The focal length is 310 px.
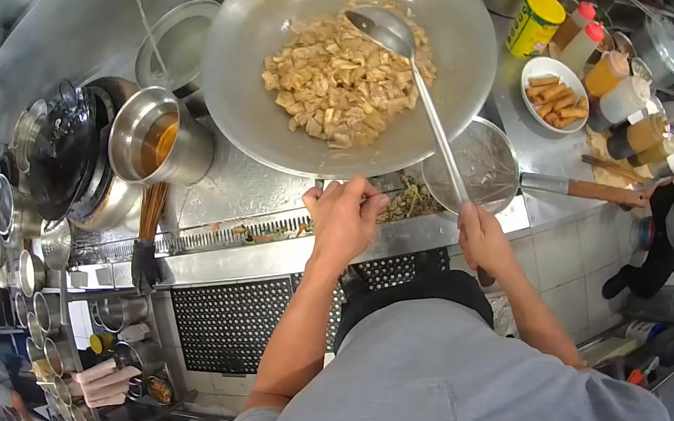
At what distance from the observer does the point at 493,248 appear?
0.405 meters

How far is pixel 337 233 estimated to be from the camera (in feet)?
1.277

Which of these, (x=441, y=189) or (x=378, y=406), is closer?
(x=378, y=406)

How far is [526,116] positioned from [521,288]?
1.502 feet

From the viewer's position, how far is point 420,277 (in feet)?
4.181

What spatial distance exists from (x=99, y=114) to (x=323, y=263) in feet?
2.730

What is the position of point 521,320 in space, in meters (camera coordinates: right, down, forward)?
(0.267, 0.164, 0.376)

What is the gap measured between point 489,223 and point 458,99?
0.223 m

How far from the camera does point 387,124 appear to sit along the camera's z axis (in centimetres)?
58.4

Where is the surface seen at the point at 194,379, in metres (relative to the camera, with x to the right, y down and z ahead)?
(-0.819, 0.984, 1.466)

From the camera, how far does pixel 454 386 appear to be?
216 millimetres

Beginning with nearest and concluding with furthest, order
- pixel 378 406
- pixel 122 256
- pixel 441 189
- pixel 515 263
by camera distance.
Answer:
pixel 378 406 < pixel 515 263 < pixel 441 189 < pixel 122 256

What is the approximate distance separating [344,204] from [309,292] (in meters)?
0.122

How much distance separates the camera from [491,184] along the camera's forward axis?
675mm

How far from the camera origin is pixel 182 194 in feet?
2.633

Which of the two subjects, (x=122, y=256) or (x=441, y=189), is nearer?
(x=441, y=189)

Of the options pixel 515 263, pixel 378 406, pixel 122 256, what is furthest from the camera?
pixel 122 256

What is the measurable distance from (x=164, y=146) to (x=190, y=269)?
0.339 m

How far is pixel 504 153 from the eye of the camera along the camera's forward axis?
0.636 metres

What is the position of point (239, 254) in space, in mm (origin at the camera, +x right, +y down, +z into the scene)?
(-232, 108, 716)

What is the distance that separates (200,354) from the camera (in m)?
1.456

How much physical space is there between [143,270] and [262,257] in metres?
0.342

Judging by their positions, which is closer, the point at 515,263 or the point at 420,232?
the point at 515,263
